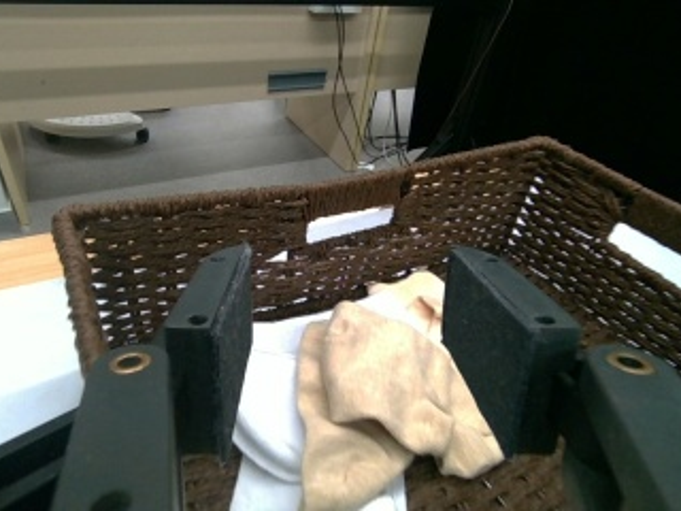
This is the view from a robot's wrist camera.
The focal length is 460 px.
Input: Distance of the spot at (x=458, y=113) relative to the spot at (x=458, y=96) (metres)? Reply in plain English.
Output: 0.15 m or so.
Input: How far would I have to move to get from the spot at (x=596, y=141) to the spot at (x=575, y=271) in a straight line (metres)? Reply in plain English.
Output: roughly 1.15 m
Input: Need depth of the spot at (x=458, y=113) from the camera. [metres] Reply in plain English.
Output: I'd estimate 1.48 m.
Input: What's the distance to the spot at (x=667, y=126) from the camera position (metres)? Reply in plain English.
Output: About 1.21 m from the camera.
Input: Need depth of the spot at (x=290, y=103) from the camera. [metres] Reply in plain English.
Output: 2.21 m or so.
